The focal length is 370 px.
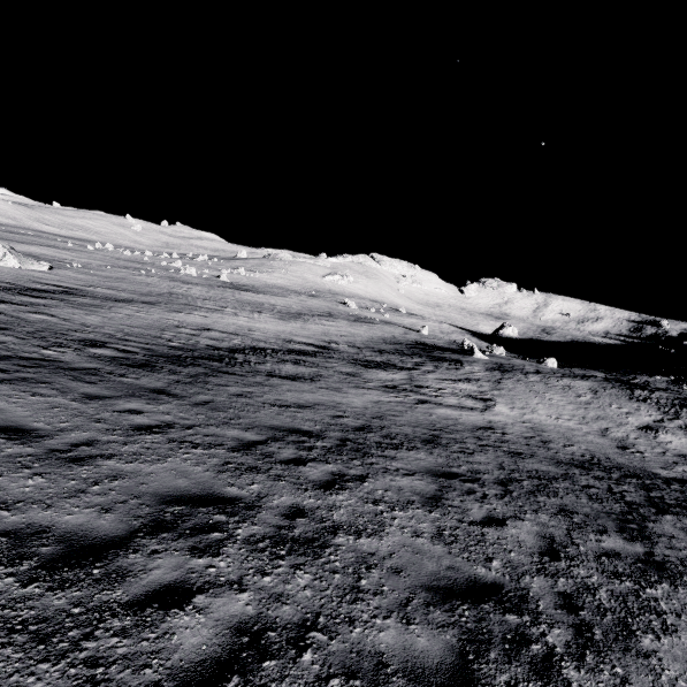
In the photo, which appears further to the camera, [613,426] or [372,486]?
[613,426]

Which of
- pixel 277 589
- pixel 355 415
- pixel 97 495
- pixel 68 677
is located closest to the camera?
pixel 68 677

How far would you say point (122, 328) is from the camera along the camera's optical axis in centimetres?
1872

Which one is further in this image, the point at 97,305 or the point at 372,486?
the point at 97,305

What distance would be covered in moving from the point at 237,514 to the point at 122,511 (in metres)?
1.55

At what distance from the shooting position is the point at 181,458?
6905 mm

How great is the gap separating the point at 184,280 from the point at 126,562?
54131mm

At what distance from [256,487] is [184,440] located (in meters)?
2.28

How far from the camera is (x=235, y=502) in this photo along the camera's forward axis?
230 inches

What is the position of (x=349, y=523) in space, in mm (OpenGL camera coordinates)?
(93, -2940, -5944)

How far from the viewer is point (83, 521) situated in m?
4.64

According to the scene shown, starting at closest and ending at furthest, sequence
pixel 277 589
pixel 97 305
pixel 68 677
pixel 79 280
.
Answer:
pixel 68 677, pixel 277 589, pixel 97 305, pixel 79 280

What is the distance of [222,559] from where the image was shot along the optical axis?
450cm

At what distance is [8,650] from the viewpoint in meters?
2.95

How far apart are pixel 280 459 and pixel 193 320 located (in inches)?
814

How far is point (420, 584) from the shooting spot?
485 centimetres

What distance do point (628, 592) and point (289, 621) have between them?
5452 mm

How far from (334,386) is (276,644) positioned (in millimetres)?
12952

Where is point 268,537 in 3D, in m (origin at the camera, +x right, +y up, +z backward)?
(-1.05, -2.75, -5.12)

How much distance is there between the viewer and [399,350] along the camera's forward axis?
31970 mm

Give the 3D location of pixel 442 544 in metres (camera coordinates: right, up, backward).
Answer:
(1.60, -3.27, -5.88)

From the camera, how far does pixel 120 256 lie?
227ft

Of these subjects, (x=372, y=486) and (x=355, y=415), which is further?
(x=355, y=415)
